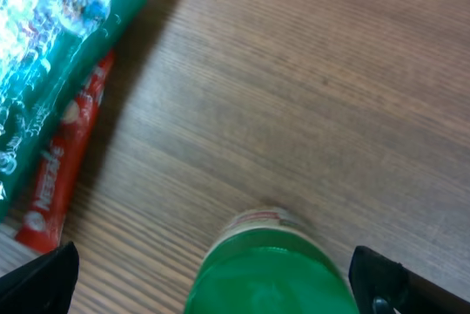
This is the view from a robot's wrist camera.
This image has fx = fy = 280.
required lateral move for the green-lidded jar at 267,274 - right
